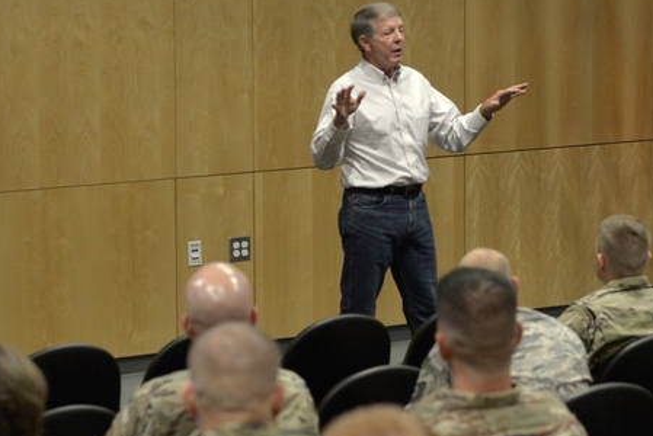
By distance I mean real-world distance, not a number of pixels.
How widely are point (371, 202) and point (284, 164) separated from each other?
3.96 ft

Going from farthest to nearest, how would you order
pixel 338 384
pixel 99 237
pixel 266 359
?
pixel 99 237 → pixel 338 384 → pixel 266 359

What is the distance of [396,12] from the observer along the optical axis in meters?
7.50

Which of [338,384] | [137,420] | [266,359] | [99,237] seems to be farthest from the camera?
[99,237]

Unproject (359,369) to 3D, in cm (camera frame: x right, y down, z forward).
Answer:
(12, 53, 580)

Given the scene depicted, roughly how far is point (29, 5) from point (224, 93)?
1099 millimetres

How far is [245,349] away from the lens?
11.0 ft

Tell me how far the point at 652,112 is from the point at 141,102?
9.99ft

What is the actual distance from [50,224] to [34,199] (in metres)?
0.15

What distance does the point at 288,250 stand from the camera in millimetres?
8645

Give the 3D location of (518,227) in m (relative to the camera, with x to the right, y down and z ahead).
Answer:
(1.07, 0.05, 9.20)

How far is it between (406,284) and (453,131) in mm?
734

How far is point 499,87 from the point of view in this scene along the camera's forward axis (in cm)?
899

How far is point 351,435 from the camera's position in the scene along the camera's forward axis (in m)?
2.31

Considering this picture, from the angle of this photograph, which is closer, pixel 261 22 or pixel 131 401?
pixel 131 401

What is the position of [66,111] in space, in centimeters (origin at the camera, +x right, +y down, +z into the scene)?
(-127, -52, 799)

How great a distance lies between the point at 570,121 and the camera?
30.2 feet

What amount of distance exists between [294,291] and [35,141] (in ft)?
5.31

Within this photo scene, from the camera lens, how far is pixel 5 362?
11.2 ft

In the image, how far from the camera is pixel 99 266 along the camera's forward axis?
26.9 ft

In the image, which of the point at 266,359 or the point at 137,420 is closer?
the point at 266,359

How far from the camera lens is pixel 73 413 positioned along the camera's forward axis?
4.68 metres

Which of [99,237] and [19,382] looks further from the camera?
[99,237]
